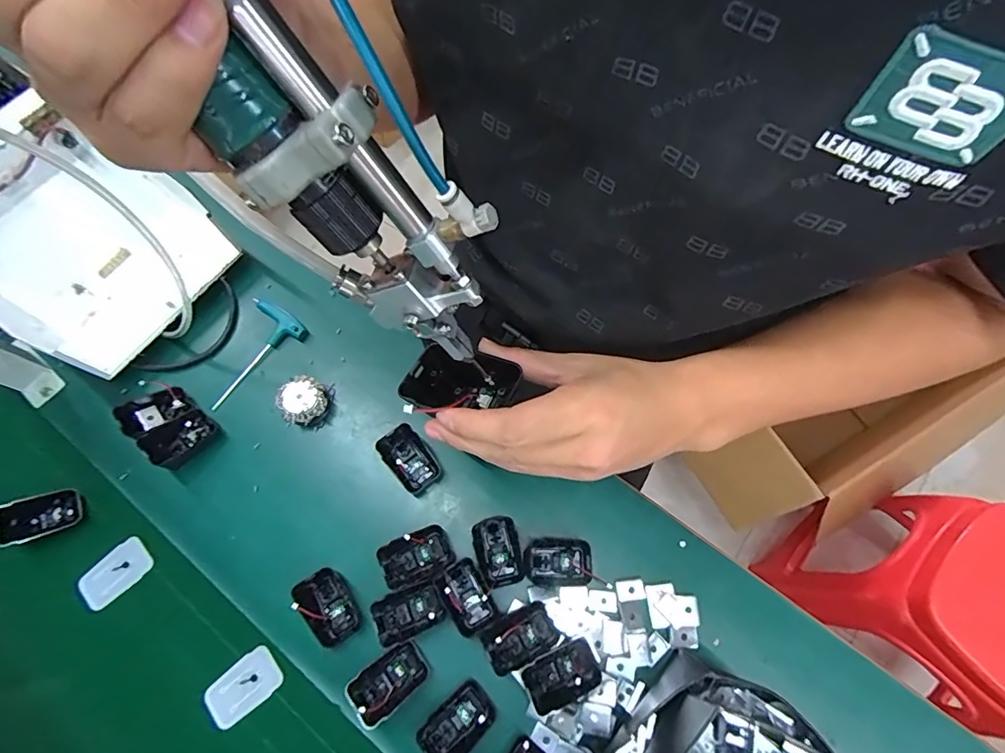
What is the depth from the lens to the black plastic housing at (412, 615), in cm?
47.4
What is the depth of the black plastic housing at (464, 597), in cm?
48.9
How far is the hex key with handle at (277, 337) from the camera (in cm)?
58.4
